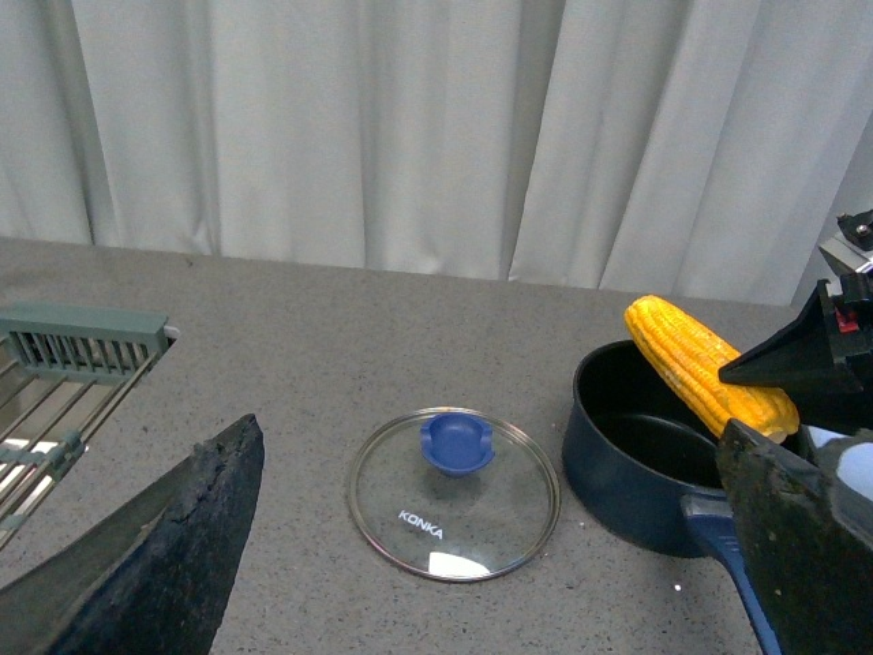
The lid: does the gripper go up or down in its camera picture to point straight at it? Reply in plain English.
Answer: Down in the wrist-cam view.
If the gripper were to line up with the corn, would it shift left or right? Reply in plain English.
Answer: Confirmed: right.
What's the approach distance from the fingertips to the corn? Reply in plain English.
Answer: 20.7 centimeters or so.
The lid: still ahead of the fingertips after they advance 19 centimeters in the direction they face?
Answer: yes
